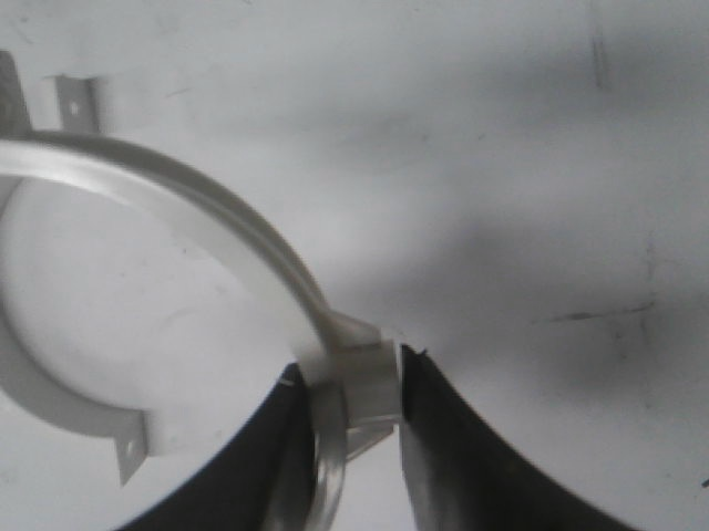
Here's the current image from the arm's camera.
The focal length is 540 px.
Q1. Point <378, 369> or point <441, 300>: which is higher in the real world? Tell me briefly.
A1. It's point <378, 369>.

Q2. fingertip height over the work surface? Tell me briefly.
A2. The tips are 9.2 cm up.

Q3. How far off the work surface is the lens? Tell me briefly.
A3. It's 20.1 cm up.

